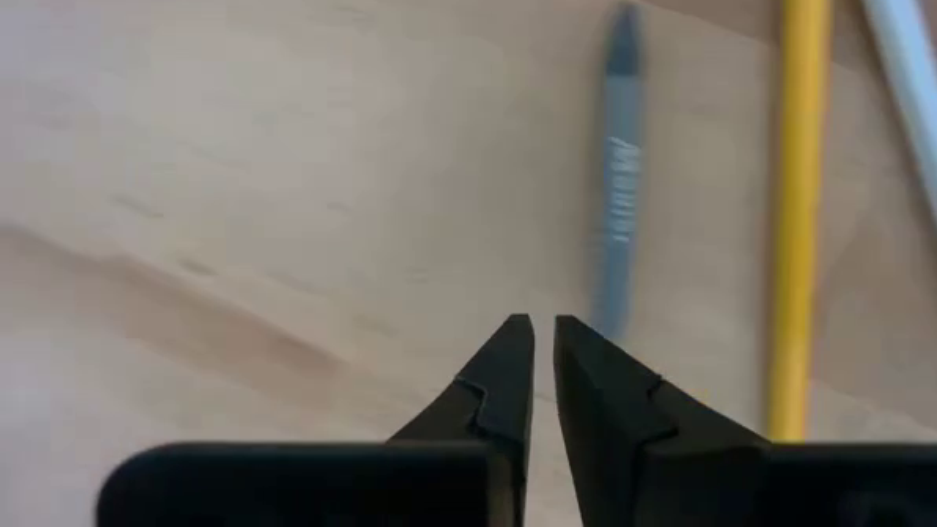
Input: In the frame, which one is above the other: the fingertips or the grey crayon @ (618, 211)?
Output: The grey crayon @ (618, 211) appears above the fingertips in the frame.
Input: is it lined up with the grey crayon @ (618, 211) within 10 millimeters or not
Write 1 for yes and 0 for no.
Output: 0
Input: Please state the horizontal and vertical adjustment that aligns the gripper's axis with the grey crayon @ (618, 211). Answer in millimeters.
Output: Shift 17 millimeters right and 21 millimeters up.
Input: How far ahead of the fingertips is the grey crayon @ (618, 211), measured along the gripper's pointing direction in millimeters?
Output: Looks like 19 millimeters.
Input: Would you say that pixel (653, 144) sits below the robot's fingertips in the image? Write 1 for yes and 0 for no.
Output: 0.
